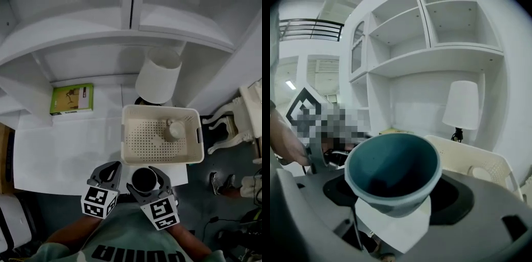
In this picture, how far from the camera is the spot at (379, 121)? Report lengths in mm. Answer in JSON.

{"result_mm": 622}

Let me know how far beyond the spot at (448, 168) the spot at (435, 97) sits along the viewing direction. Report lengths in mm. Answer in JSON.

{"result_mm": 163}

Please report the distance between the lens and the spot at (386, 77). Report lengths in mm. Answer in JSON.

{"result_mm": 567}

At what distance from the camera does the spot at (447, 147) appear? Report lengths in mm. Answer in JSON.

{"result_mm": 314}

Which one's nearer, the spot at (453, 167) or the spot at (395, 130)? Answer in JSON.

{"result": "spot at (453, 167)"}

